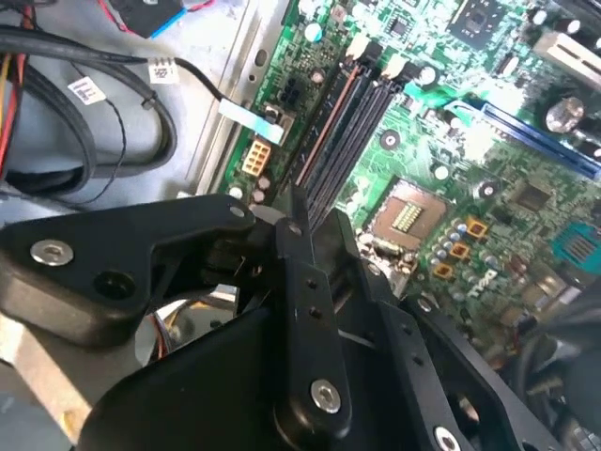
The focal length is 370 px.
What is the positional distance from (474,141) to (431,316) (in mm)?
145

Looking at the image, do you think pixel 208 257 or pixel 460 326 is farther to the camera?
pixel 460 326

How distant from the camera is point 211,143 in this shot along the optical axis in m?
0.23

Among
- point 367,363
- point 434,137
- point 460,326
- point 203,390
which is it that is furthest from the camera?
point 460,326

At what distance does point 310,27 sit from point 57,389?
0.18 m

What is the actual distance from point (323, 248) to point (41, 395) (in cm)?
9.0

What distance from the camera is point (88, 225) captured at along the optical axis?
2.96 inches

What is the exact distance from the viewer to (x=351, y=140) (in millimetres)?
210

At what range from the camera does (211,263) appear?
4.00 inches

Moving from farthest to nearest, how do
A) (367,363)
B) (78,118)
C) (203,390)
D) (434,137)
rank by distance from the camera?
(434,137), (78,118), (367,363), (203,390)

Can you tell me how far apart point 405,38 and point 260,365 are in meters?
0.18

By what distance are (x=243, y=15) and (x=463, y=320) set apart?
0.847ft

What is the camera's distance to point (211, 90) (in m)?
0.19

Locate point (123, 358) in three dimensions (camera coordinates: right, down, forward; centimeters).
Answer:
(-3.1, 2.4, 6.5)

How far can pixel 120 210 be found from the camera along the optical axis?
0.274 feet

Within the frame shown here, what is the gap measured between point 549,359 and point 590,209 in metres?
0.10

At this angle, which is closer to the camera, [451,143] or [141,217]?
[141,217]

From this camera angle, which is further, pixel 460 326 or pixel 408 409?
pixel 460 326

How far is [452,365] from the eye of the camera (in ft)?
0.32

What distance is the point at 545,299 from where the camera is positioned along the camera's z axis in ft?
0.86

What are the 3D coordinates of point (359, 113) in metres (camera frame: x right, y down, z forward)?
(0.032, -0.061, 0.202)

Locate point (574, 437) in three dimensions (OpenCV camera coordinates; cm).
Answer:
(14.3, 11.0, 19.1)

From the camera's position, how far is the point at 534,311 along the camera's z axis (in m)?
0.27
